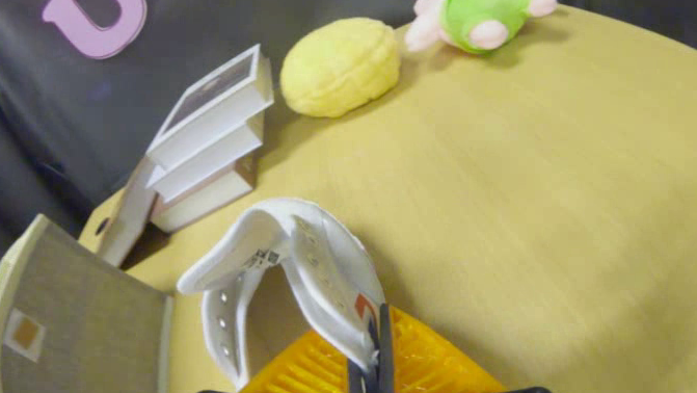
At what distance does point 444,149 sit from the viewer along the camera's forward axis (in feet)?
0.99

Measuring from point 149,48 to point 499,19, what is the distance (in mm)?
803

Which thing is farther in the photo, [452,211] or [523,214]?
[452,211]

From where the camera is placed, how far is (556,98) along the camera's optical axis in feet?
0.88

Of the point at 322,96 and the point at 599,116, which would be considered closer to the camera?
the point at 599,116

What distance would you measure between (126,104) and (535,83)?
0.96 meters

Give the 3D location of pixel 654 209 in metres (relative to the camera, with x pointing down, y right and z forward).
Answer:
(0.014, 0.197, 0.155)

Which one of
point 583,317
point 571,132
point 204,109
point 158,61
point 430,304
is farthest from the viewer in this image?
point 158,61

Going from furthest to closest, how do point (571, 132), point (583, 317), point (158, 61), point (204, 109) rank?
point (158, 61) > point (204, 109) > point (571, 132) > point (583, 317)

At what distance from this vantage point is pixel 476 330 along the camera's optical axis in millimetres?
175

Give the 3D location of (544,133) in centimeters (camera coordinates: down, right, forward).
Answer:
(-6.0, 16.5, 24.9)

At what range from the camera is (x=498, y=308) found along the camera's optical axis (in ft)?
0.58

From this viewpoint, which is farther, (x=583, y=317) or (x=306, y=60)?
(x=306, y=60)

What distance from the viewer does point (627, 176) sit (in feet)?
0.60

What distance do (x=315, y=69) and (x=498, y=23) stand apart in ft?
0.72

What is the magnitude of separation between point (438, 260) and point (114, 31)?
0.95m

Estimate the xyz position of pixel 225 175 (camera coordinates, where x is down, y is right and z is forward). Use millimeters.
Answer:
(-28, -149, 393)

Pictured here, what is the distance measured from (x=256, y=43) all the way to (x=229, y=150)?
488 millimetres

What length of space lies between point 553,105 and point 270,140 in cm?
37.2

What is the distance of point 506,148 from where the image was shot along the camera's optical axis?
26.2cm

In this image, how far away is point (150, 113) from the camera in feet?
2.65

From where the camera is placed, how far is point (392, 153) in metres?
0.34

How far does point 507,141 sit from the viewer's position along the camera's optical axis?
266mm
